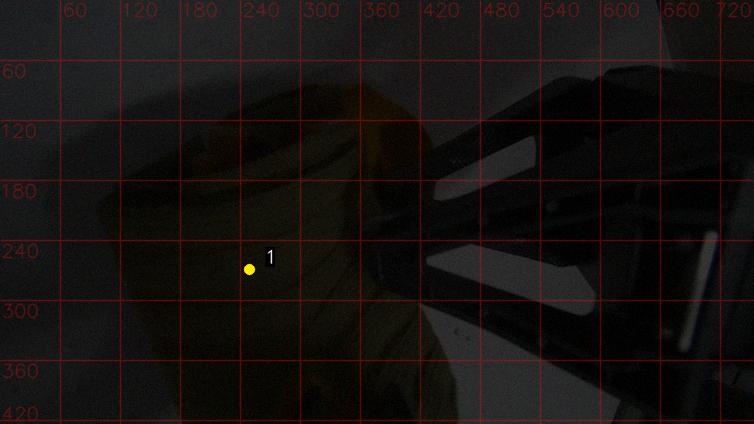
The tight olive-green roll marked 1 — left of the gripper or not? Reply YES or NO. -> YES
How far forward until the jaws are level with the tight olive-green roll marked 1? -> Estimated 1.3 centimeters.
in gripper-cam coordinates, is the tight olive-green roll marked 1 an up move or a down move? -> The gripper should go up.
